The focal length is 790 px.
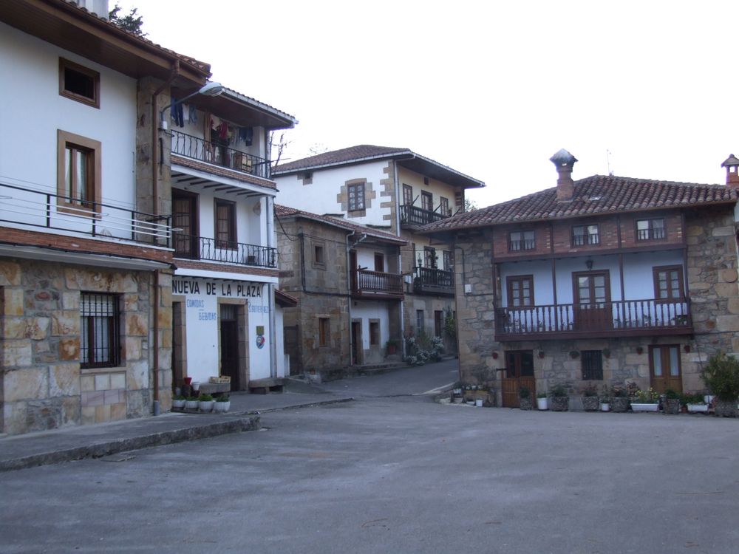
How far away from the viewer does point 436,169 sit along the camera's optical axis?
3622 centimetres

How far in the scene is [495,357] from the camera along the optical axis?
24.1m

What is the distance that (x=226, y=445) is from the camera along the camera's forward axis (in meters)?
12.0

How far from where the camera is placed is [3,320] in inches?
468

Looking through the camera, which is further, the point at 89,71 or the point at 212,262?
the point at 212,262

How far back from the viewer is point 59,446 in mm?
10594

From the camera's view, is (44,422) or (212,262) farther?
(212,262)

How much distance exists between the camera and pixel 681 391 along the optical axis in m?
22.2

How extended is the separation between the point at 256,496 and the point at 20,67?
29.5ft

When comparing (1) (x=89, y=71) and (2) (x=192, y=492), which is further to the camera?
(1) (x=89, y=71)

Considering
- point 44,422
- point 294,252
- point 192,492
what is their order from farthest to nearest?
point 294,252 > point 44,422 > point 192,492

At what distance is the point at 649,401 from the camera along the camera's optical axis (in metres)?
21.4

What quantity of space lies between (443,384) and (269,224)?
27.1 feet

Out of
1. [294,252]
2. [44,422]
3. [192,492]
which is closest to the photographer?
[192,492]

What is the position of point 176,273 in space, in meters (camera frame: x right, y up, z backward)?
(-4.78, 0.08, -19.50)

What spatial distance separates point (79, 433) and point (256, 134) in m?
13.0

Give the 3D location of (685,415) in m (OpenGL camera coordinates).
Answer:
(8.12, -3.56, -20.25)

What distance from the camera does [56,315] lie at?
1281 centimetres

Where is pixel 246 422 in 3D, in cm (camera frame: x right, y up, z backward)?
(-215, -254, -1377)

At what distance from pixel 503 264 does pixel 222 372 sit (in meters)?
9.26

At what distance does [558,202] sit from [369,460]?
15.8 m

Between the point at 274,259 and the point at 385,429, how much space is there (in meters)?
9.88

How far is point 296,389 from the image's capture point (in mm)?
23156
